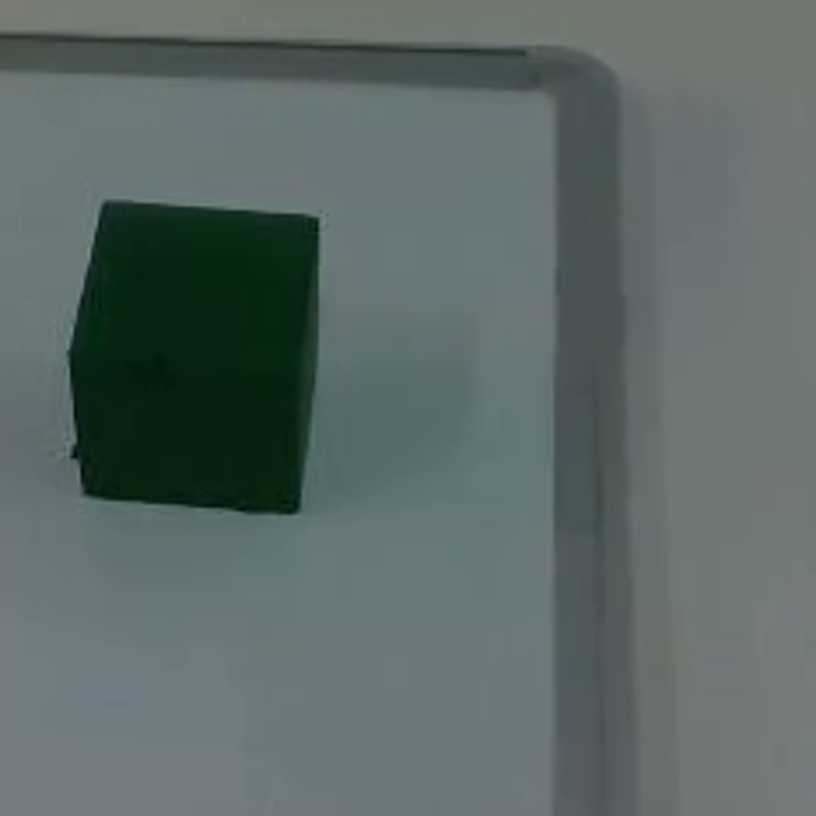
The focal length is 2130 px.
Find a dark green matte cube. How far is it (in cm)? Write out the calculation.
Location: (194, 327)
Endpoints: (182, 502), (203, 212)
Apparent size = √((203 - 182)² + (502 - 212)²) = 291 px
True size ≈ 6.5 cm
Depth = focal length × true size / apparent size = 2130 × 6.5 / 291 = 47.6 cm
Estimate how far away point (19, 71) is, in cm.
59.4
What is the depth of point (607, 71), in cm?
58.7
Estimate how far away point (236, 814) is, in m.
0.434
